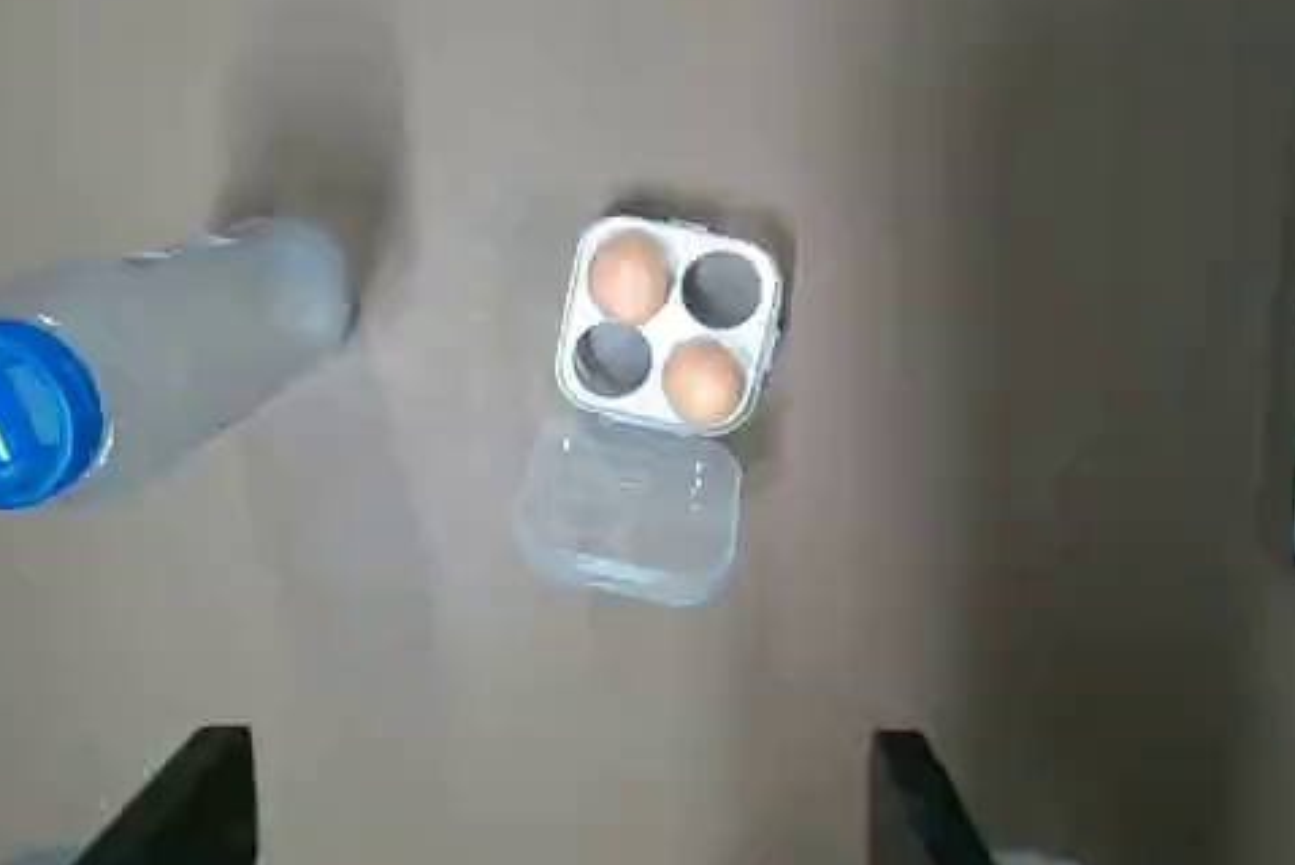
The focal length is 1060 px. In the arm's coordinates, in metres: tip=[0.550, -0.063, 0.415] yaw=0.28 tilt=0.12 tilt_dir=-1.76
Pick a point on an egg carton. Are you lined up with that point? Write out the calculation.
Egg carton: pixel (673, 321)
Where the gripper would land: (661, 330)
Error right in the image ≈ 0.006 m
Error up in the image ≈ 0.004 m
Image right, in the arm's axes = (cos(yaw), sin(yaw)) = (cos(0.28), sin(0.28)) = (0.961, 0.276)
Image up, in the arm's axes = (-sin(yaw), cos(yaw)) = (-0.276, 0.961)
Move = error right × image right + error up × image up = 0.006 × (0.961, 0.276) + 0.004 × (-0.276, 0.961) = (0.005, 0.005) m
New position = tip + move = (0.550, -0.063) + (0.005, 0.005) = (0.555, -0.058) m
Distance to move = √(0.005² + 0.005²) = 0.007 m
Lined up (within 0.02 m)? 0.007 < 0.02, so yes
